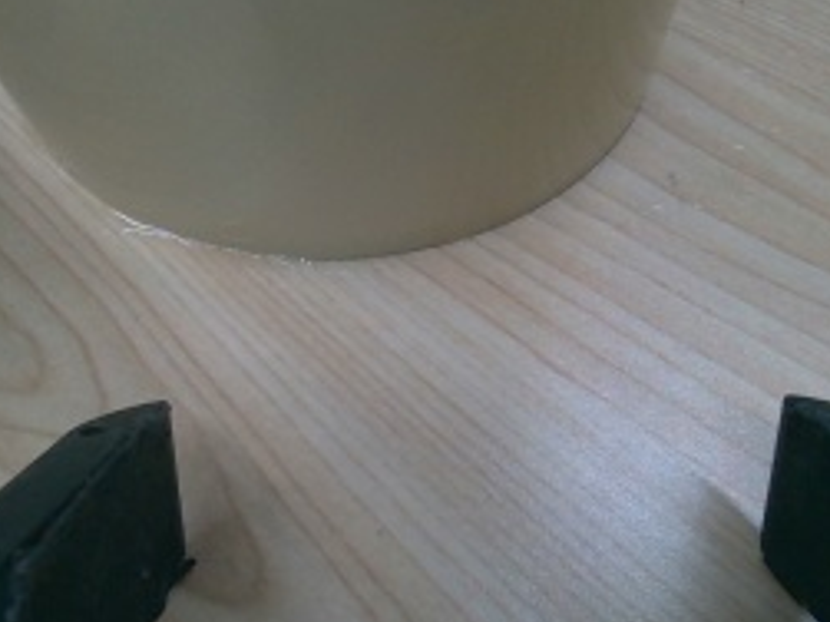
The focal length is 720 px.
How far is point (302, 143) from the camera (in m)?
0.101
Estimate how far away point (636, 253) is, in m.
0.125
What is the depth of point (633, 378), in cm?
11.3
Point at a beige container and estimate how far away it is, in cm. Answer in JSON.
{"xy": [319, 124], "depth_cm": 9.8}
